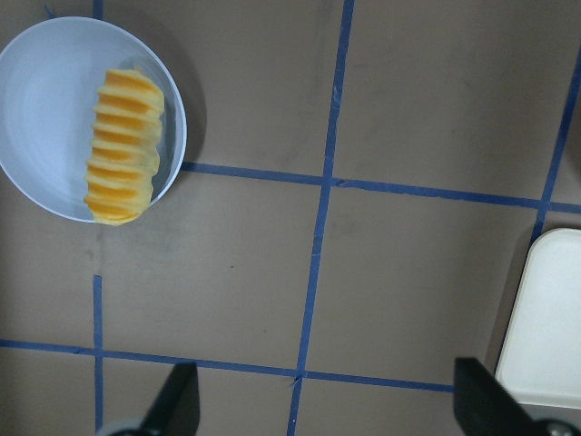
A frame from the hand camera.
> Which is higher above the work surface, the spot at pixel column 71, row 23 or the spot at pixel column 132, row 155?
The spot at pixel column 132, row 155
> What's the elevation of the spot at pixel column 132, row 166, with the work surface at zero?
0.052 m
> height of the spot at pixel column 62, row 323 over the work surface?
0.000 m
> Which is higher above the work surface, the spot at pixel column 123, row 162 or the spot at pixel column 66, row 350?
The spot at pixel column 123, row 162
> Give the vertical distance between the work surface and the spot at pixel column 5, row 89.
0.019 m
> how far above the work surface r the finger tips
0.308 m
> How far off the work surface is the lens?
0.447 m
